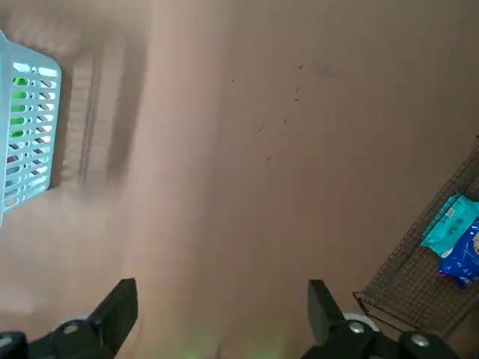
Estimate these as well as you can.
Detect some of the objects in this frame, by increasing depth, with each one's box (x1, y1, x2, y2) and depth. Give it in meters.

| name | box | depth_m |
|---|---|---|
| light blue plastic basket | [0, 31, 61, 225] | 0.420 |
| teal plastic packet | [421, 194, 479, 257] | 0.539 |
| black wire basket | [353, 146, 479, 337] | 0.614 |

